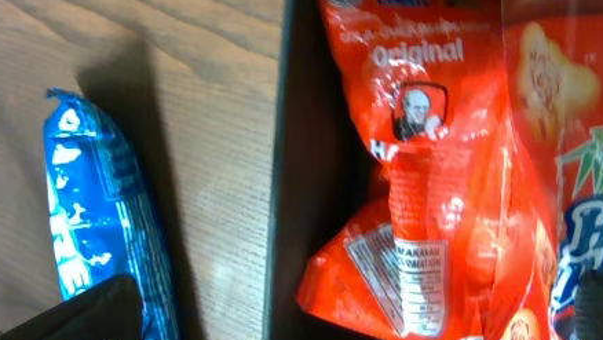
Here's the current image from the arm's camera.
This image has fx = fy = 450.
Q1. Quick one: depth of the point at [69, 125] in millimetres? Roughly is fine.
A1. The estimated depth of the point at [69, 125] from the camera is 208 mm.

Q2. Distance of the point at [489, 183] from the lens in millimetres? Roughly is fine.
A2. Along the camera's viewing axis, the point at [489, 183] is 124 mm out.

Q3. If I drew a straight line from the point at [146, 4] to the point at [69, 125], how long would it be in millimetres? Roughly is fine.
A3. The distance of the point at [146, 4] from the point at [69, 125] is about 67 mm.

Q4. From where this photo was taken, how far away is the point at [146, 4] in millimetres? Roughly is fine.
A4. The photo places the point at [146, 4] at a depth of 220 mm.

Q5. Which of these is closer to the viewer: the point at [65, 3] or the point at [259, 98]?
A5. Of the two, the point at [65, 3] and the point at [259, 98], the one nearest the camera is the point at [259, 98].

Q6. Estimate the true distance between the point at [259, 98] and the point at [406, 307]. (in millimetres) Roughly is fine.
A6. The actual distance between the point at [259, 98] and the point at [406, 307] is close to 115 mm.

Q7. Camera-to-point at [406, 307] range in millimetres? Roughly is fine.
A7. From the lens, the point at [406, 307] is about 138 mm away.

